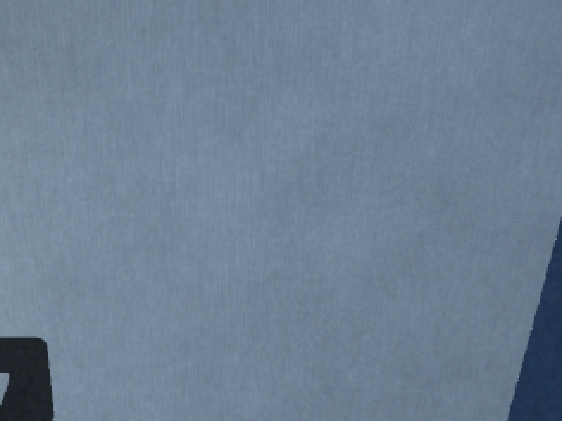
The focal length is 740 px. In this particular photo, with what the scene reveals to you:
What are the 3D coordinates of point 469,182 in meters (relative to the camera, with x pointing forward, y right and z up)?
(0.494, 0.122, 0.018)

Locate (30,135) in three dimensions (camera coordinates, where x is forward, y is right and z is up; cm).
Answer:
(40.0, -13.9, 4.2)

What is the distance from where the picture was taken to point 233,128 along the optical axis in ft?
1.42

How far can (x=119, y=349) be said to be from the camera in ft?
1.58

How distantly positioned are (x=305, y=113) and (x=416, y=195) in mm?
99

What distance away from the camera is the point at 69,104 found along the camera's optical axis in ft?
1.31

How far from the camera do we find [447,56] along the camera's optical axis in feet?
1.47

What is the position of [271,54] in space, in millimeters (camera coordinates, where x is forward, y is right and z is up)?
(418, -6, 87)

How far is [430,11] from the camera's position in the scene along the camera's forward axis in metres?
0.43

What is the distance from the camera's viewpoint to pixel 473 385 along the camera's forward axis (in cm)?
58.4

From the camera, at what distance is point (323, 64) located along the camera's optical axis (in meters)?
0.43

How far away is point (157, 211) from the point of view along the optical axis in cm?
44.3

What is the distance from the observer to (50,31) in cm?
37.9
